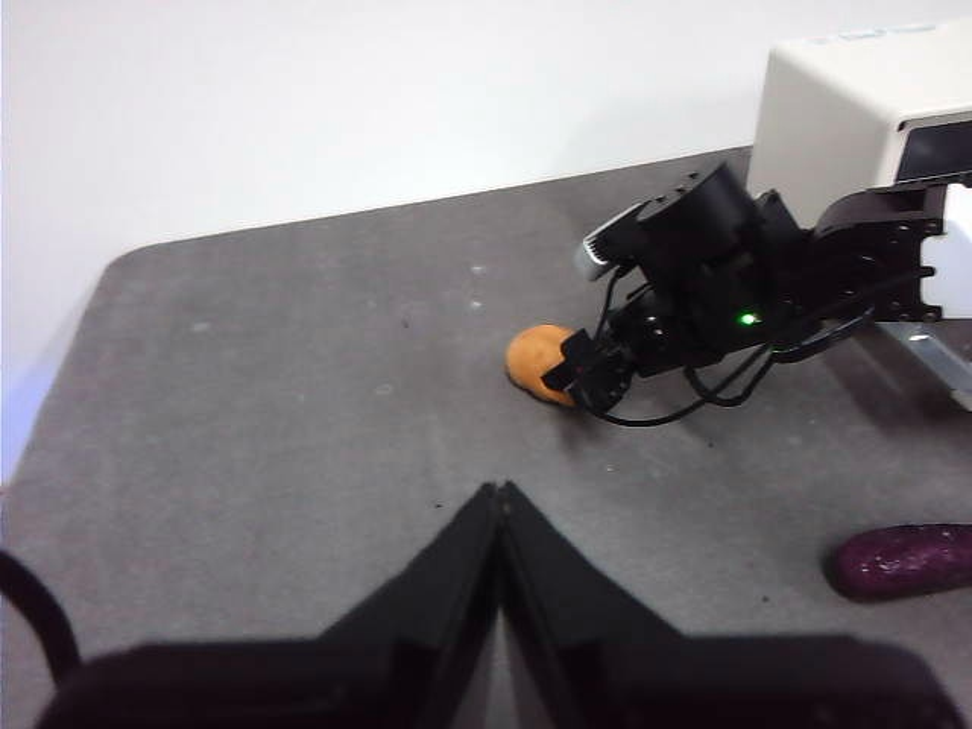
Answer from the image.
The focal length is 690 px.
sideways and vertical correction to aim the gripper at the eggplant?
0.243 meters right; 0.182 meters down
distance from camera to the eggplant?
0.412 meters
